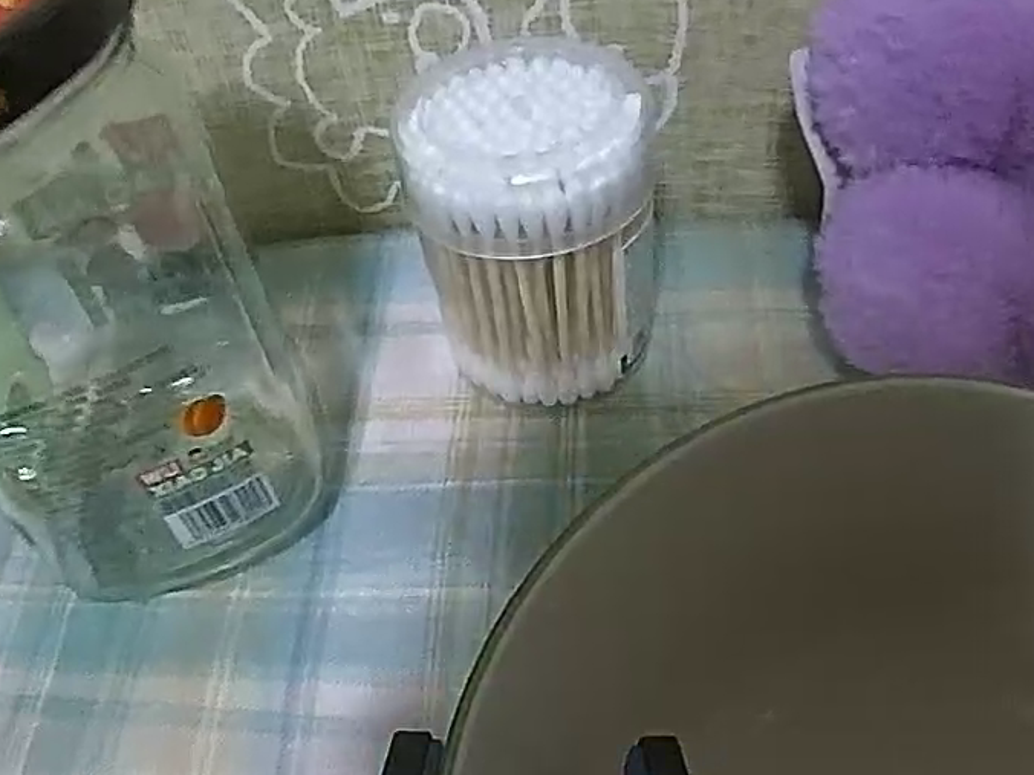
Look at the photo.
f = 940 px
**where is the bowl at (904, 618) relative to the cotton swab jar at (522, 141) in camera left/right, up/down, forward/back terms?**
5.9 cm right, 9.3 cm down, 4.9 cm back

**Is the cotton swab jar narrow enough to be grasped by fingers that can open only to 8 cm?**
yes

